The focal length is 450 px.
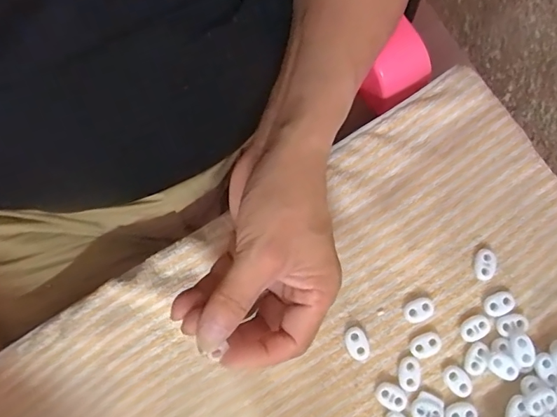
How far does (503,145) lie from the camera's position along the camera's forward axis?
326 millimetres

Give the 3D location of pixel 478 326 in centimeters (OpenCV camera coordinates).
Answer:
(14.3, 8.4, 31.1)

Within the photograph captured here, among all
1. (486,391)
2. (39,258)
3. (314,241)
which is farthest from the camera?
(39,258)

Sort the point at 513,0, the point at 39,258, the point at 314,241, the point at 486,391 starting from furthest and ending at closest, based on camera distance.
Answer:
the point at 513,0 → the point at 39,258 → the point at 486,391 → the point at 314,241

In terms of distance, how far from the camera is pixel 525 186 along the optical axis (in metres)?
0.320

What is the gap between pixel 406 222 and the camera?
0.329 metres

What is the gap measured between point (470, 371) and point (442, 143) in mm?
166

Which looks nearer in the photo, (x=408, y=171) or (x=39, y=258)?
(x=408, y=171)

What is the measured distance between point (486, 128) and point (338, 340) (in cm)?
19.7

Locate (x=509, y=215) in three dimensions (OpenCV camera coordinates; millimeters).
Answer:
(173, 6, 319)

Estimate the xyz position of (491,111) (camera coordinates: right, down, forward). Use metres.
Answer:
(0.167, -0.076, 0.329)

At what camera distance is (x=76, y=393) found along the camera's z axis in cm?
34.3

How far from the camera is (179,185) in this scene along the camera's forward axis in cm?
38.3

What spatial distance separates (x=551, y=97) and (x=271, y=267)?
2.661ft

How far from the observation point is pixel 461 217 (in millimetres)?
323

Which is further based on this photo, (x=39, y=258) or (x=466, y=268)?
(x=39, y=258)

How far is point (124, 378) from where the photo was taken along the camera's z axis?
33.9cm

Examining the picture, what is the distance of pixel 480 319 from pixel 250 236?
0.182 meters

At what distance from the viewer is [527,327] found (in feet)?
1.007

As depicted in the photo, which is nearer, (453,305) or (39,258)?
(453,305)

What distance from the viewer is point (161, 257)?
34.5cm

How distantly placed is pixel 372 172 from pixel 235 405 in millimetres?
190

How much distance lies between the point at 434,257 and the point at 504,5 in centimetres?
77.5
